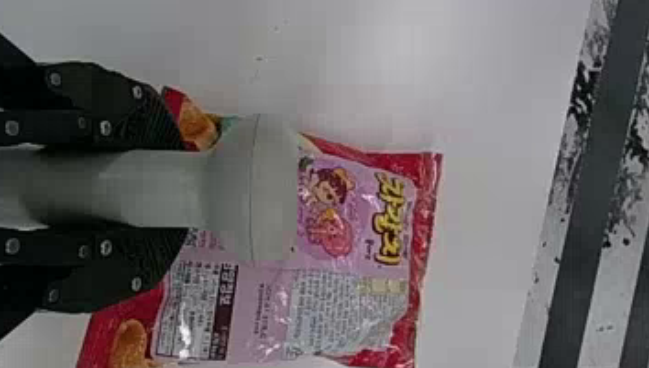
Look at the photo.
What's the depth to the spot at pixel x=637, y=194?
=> 2.12 m
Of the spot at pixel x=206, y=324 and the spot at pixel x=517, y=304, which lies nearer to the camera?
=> the spot at pixel x=206, y=324
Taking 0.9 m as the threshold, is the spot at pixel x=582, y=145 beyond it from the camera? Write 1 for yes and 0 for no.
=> 1
